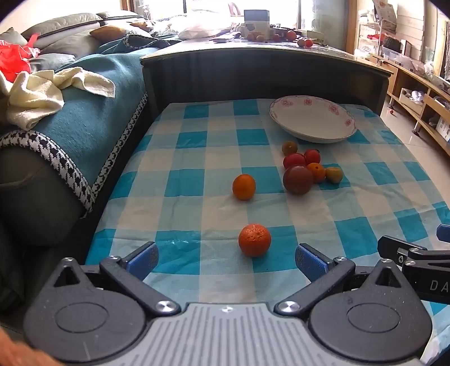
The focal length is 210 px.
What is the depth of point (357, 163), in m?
0.313
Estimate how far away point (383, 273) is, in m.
0.071
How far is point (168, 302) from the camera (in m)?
0.064
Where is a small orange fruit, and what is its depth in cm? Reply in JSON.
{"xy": [317, 171], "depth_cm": 27.9}
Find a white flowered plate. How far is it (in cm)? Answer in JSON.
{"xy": [311, 118], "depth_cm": 39.7}
